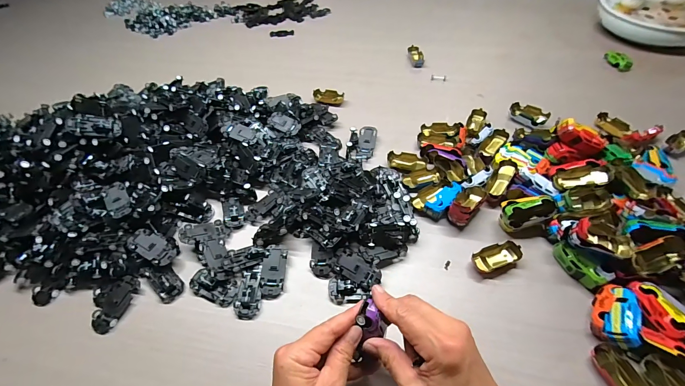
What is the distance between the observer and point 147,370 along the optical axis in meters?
0.344

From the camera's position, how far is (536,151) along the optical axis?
19.36 inches

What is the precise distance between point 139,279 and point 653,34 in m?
1.085

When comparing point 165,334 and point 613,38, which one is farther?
point 613,38

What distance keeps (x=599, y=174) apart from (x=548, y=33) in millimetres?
528

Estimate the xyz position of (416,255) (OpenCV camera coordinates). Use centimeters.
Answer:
(9.9, 8.4, 41.6)

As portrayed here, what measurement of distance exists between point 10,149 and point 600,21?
118.3cm

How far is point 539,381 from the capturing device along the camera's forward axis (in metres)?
0.321

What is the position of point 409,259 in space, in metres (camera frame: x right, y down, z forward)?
(0.089, 0.089, 0.412)

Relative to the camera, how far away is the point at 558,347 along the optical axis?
0.338 metres

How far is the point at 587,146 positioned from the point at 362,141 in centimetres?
33.5

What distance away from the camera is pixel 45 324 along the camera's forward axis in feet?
1.236

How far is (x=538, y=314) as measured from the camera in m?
0.362

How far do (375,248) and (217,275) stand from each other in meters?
0.204

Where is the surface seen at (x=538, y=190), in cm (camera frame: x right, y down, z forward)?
(28.0, -0.4, 44.0)

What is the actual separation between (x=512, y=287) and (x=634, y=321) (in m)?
0.113

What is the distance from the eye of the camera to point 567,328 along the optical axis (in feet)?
1.142

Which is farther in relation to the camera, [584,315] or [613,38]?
[613,38]

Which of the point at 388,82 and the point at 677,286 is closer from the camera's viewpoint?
the point at 677,286

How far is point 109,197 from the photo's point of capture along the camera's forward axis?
443 millimetres

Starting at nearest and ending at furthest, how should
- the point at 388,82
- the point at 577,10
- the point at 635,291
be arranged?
the point at 635,291 → the point at 388,82 → the point at 577,10

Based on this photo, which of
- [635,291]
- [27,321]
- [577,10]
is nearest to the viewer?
[635,291]

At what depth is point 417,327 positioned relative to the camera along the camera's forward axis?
24.5 cm
